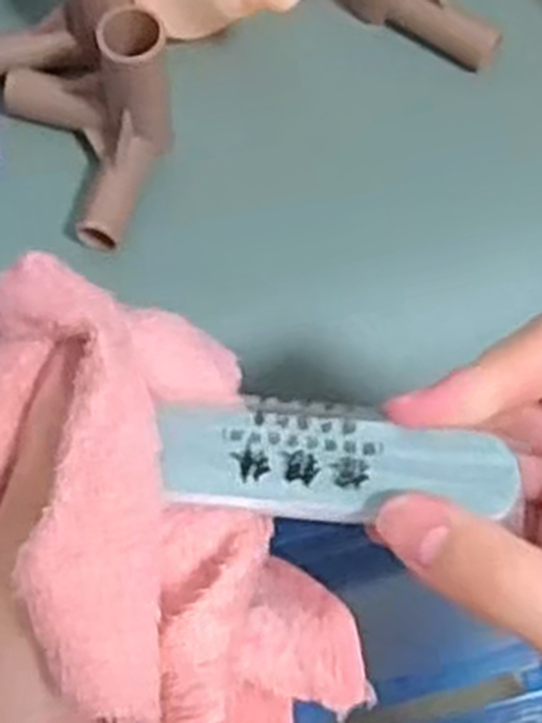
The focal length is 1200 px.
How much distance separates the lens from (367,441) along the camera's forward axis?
0.244 m

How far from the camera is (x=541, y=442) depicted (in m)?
0.267

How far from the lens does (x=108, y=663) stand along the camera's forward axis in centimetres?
22.0

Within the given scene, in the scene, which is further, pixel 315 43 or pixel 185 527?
pixel 315 43

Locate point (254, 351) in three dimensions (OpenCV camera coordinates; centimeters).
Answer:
(-0.5, -0.3, 35.3)

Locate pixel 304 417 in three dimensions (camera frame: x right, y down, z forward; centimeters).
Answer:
(0.7, 1.2, 24.7)

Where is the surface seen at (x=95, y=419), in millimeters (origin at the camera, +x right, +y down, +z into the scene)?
(-33, 11, 226)

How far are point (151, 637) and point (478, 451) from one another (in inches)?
2.89

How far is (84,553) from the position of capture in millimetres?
221

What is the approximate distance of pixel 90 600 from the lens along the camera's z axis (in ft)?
0.722

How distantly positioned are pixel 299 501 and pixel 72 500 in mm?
46

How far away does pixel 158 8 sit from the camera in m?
0.360

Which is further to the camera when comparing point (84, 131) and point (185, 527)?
point (84, 131)

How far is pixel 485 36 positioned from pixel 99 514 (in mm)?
225

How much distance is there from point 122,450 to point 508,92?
22.9 centimetres

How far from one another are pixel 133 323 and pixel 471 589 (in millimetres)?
86

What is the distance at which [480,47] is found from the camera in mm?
379

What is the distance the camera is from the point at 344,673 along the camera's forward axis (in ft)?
0.917

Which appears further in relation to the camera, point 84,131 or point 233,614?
point 84,131

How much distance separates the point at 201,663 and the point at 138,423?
0.157 ft

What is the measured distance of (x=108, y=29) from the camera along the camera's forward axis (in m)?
0.330
